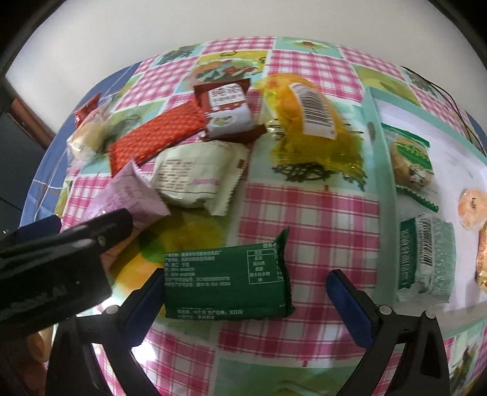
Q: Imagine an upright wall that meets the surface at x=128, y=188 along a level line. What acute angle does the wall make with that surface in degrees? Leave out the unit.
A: 52
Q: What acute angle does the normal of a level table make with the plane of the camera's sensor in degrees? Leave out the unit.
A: 64
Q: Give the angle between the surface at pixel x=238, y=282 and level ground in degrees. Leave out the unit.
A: 2
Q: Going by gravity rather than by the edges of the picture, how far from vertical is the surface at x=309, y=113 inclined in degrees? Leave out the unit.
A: 70
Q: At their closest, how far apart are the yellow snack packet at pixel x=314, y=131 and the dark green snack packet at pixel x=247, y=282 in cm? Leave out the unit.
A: 4.2
